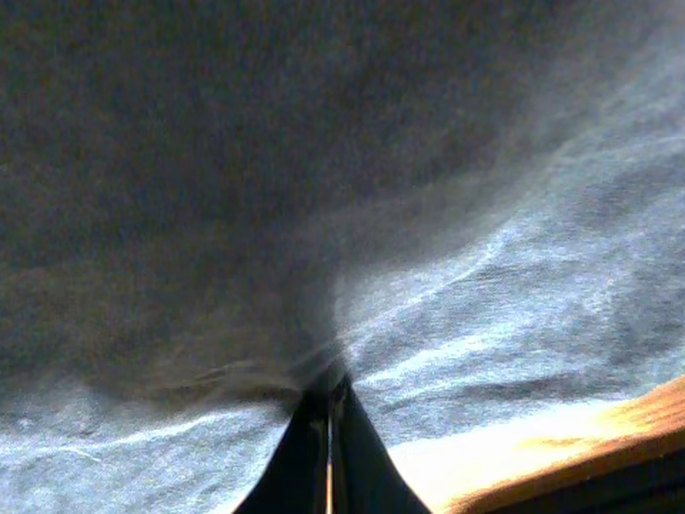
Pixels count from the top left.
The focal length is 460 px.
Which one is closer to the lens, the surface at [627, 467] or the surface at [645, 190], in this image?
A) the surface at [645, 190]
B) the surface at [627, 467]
A
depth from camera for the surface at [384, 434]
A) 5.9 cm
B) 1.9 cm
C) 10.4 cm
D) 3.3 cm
C
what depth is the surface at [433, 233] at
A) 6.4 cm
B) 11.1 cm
A
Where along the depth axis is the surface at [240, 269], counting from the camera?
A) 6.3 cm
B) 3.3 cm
A
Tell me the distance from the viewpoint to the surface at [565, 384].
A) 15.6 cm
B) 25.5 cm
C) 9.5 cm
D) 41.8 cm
C
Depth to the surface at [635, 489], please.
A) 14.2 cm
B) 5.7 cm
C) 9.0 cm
A
